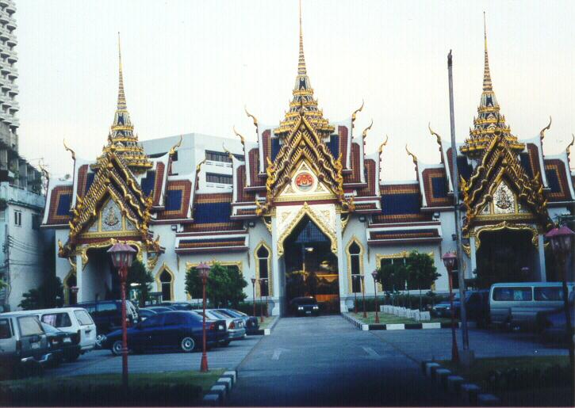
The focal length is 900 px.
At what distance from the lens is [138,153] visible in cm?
5809

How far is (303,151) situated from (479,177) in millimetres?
10329

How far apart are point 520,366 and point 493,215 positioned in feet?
111

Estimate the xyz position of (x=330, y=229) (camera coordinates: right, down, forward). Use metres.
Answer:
(2.49, 1.47, 52.47)

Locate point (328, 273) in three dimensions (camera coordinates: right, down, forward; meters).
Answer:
(2.49, 4.22, 54.66)

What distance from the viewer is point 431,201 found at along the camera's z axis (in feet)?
176

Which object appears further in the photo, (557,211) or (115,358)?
(557,211)

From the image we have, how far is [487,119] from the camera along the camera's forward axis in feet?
190

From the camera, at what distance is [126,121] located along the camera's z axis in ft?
199

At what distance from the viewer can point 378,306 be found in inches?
2071

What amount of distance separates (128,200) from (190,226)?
419 centimetres

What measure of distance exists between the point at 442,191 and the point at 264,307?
12.8 m

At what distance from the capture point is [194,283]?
47.0m

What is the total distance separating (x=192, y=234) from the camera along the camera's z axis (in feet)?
178

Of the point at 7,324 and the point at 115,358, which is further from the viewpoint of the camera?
the point at 115,358

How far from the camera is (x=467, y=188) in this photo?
5212 cm

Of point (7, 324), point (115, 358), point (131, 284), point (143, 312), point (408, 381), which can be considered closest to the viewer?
point (408, 381)

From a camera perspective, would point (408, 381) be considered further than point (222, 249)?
No

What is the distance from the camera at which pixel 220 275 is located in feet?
148

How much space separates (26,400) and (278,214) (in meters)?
37.3

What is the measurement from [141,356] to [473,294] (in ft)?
47.2

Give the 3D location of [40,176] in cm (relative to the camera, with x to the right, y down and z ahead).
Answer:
(-2007, -226, 7356)

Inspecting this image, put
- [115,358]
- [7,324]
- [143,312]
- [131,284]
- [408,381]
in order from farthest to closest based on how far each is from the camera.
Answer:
1. [131,284]
2. [143,312]
3. [115,358]
4. [7,324]
5. [408,381]
